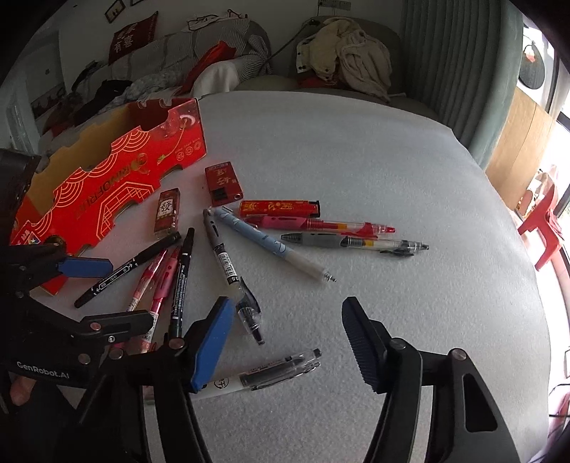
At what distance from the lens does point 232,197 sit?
0.220 metres

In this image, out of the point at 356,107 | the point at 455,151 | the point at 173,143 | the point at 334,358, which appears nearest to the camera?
the point at 334,358

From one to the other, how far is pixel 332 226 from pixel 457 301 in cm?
14.1

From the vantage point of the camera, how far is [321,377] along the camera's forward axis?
0.124 metres

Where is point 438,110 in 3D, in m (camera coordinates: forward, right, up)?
(0.740, 0.748, 0.659)

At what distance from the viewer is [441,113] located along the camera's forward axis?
2.336 feet

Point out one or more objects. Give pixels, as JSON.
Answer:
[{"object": "white clear-capped pen", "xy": [264, 374]}]

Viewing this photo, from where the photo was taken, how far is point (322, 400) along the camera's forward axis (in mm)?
114

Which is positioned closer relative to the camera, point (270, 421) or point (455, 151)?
point (270, 421)

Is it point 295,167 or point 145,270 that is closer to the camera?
point 145,270

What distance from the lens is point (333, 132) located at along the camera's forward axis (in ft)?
1.106

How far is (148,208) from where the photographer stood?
0.221 m

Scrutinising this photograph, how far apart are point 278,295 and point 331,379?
7.3 centimetres

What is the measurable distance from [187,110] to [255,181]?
133 mm

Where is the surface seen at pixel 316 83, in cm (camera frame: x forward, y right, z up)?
(97.5, 16.6, 89.5)

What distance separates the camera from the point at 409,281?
0.168 meters

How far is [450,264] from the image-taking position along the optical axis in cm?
17.7

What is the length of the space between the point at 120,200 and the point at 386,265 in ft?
0.970
